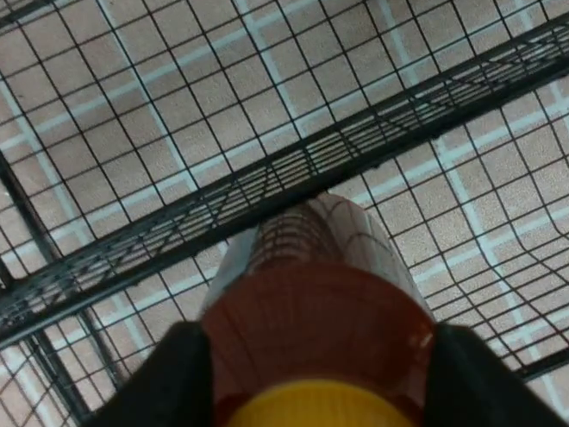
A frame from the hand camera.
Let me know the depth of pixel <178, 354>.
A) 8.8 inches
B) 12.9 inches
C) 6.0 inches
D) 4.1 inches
D
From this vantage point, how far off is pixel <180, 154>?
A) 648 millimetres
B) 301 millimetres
B
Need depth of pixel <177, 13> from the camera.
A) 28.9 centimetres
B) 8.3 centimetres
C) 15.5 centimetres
A
